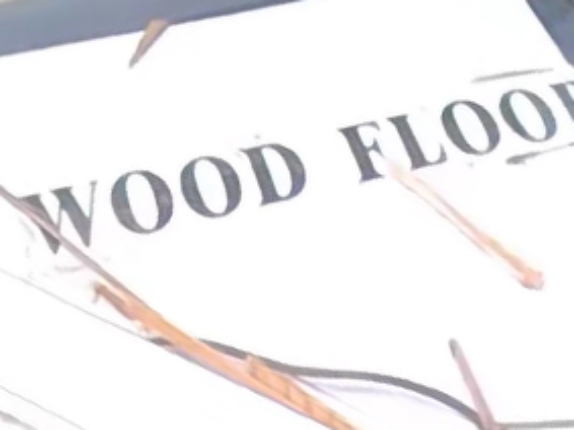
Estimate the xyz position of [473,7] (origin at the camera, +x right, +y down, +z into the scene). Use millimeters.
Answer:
(198, -221, 1199)

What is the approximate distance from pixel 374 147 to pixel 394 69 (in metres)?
0.107

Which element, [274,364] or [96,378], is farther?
[274,364]

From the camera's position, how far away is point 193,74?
1.093 metres

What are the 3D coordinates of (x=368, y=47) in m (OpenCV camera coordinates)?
(0.081, -0.168, 1.137)

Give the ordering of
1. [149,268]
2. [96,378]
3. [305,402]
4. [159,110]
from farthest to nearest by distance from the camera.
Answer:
[159,110], [149,268], [305,402], [96,378]

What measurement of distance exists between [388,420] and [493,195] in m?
0.260

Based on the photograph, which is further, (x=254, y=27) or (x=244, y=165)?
(x=254, y=27)

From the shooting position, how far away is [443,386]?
2.905 ft

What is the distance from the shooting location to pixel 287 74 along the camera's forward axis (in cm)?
110.0

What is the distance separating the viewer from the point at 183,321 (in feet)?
3.022

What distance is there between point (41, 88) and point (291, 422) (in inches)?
24.91

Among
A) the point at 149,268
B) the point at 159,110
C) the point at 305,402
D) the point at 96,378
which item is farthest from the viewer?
the point at 159,110

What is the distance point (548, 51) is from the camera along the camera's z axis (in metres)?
1.166

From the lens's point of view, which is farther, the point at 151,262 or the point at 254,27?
the point at 254,27

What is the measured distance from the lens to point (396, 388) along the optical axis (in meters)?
0.881

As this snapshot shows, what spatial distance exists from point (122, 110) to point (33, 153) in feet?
0.297

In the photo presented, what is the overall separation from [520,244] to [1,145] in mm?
474

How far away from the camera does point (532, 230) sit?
0.989 metres

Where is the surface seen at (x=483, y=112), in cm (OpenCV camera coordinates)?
(19.1, -9.9, 109.5)

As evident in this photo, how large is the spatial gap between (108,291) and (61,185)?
0.126 m

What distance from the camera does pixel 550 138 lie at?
3.531 ft

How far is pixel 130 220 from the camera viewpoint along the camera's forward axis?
989 millimetres
